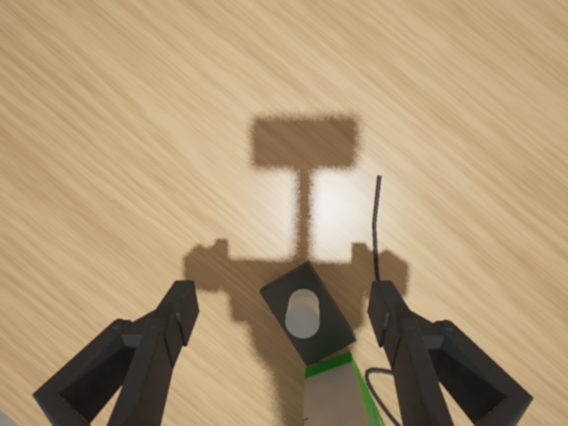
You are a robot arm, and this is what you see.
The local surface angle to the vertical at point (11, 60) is 90 degrees.
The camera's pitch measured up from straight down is 9 degrees.
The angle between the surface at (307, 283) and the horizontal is 0 degrees.
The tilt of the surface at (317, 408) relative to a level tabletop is 90 degrees.
